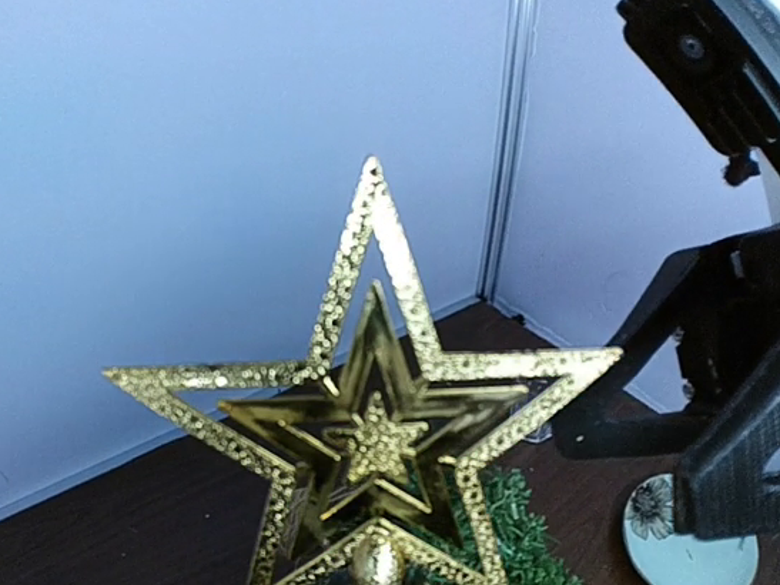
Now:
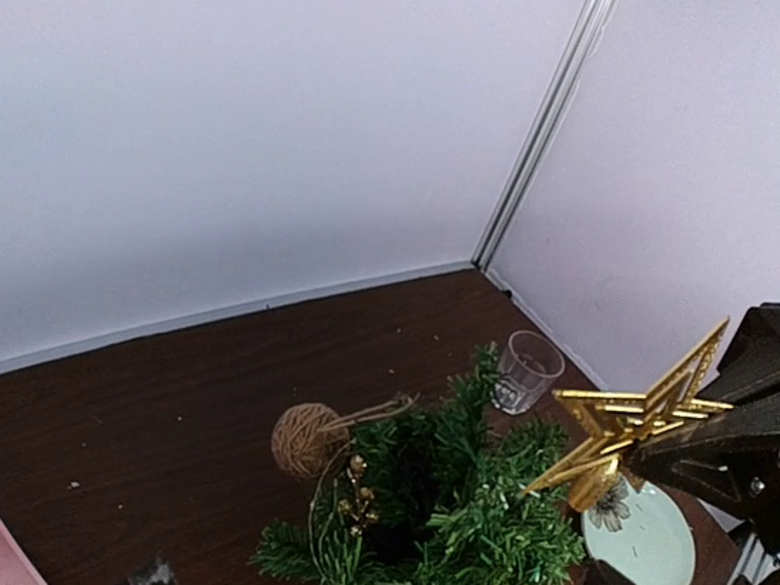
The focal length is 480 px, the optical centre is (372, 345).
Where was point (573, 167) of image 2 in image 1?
[547, 175]
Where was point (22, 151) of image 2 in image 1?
[8, 303]
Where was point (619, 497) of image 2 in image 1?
[664, 500]
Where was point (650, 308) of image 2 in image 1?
hidden
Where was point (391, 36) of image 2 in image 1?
[321, 104]
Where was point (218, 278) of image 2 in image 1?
hidden
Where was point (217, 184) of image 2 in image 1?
[196, 290]
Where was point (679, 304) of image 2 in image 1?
hidden
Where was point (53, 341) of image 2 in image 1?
[84, 463]
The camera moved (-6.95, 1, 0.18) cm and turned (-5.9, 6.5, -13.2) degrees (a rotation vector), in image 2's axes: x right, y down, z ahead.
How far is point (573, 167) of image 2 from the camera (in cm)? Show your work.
Same point in image 1: (547, 175)
Lens distortion: too large to triangulate
Depth by eye: about 73.7 cm
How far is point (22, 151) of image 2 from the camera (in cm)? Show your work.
Same point in image 1: (8, 303)
Lens distortion: too large to triangulate
Depth by eye: about 35.4 cm
